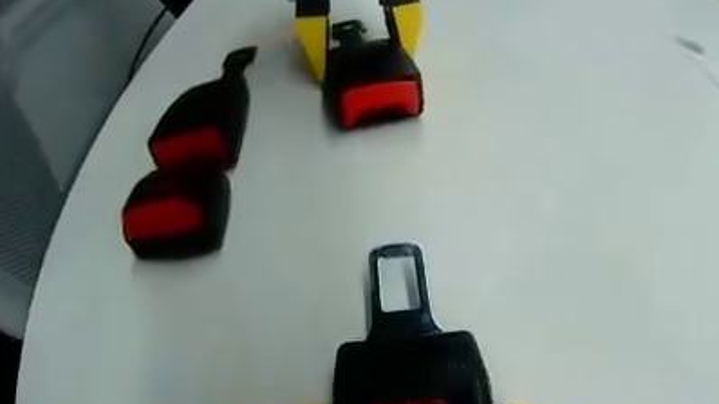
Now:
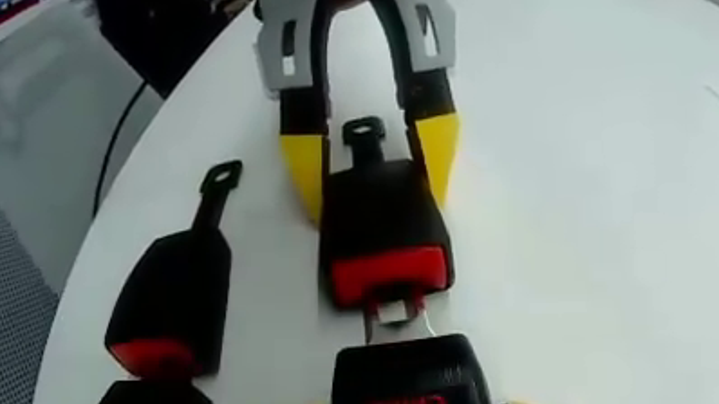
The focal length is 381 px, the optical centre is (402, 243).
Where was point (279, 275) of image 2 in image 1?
[287, 110]
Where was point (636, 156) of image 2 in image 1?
[572, 61]
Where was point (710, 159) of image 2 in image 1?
[640, 74]
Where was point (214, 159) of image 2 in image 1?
[233, 47]
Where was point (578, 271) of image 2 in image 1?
[509, 115]
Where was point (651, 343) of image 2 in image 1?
[563, 162]
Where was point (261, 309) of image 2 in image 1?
[272, 130]
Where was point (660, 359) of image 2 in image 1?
[570, 172]
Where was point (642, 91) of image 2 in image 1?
[591, 24]
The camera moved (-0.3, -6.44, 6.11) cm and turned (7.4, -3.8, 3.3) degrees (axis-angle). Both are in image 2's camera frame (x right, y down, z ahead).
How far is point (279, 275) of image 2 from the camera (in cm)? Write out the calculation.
Same point in image 1: (287, 110)
Lens distortion: too large to triangulate
Depth by eye ≈ 17.0 cm
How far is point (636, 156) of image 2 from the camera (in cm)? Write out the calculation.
Same point in image 1: (572, 61)
Lens distortion: too large to triangulate
Depth by eye ≈ 20.2 cm
